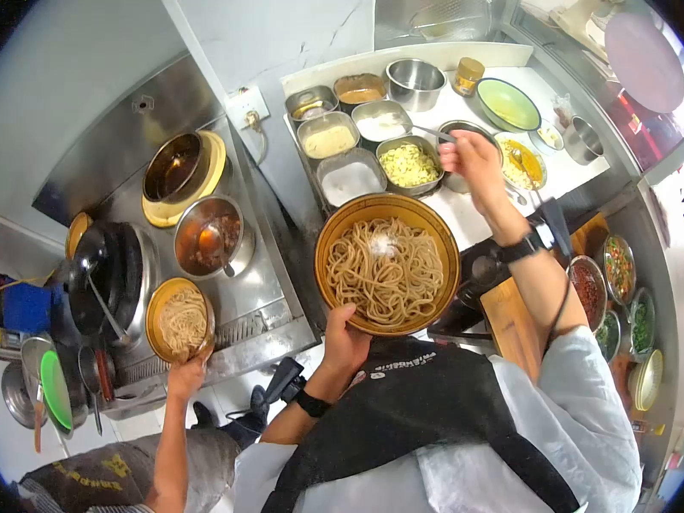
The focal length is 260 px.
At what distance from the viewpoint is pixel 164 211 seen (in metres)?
0.623

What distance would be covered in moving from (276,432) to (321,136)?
1.747ft

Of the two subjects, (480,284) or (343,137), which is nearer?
(343,137)

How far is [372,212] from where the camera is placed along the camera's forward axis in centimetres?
38.7

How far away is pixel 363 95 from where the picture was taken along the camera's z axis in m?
0.504

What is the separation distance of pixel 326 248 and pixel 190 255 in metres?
0.426

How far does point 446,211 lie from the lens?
18.00 inches

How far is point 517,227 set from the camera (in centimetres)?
26.2

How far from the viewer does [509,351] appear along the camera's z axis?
493 mm

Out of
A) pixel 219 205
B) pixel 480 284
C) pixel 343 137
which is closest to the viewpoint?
pixel 343 137

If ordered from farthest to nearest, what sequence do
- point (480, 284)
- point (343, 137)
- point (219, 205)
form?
point (480, 284), point (219, 205), point (343, 137)

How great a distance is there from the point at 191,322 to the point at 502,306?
70.6 cm

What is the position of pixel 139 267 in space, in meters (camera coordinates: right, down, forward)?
(-0.579, 0.028, 0.587)

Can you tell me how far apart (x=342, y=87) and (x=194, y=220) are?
47.1 cm

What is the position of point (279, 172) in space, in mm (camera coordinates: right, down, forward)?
(-220, -295, 873)

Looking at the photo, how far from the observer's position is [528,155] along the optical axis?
0.461m

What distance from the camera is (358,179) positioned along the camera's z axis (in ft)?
1.501

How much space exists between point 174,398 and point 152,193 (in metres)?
0.569

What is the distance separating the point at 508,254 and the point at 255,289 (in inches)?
20.77

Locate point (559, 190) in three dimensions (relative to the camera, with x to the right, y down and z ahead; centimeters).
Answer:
(50.3, -15.8, 44.0)

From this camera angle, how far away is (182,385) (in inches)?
15.51
